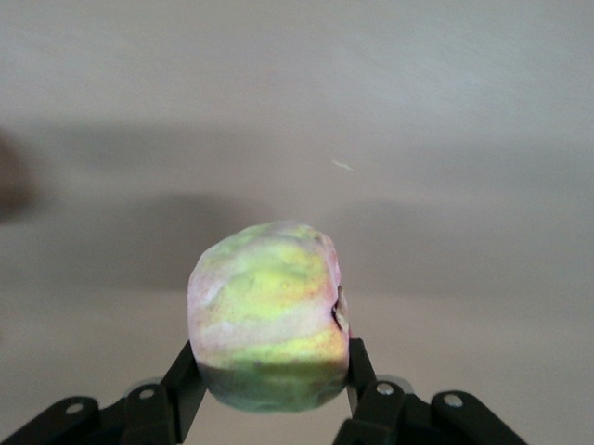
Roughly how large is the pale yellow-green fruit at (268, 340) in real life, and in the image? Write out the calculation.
True span ~ 6.5 cm
Opposite edges: (264, 224), (271, 410)
Apparent span = sqrt((271 - 264)**2 + (410 - 224)**2) = 186 px
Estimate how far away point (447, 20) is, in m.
0.23
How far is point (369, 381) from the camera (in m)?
0.12
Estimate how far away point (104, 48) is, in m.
0.22
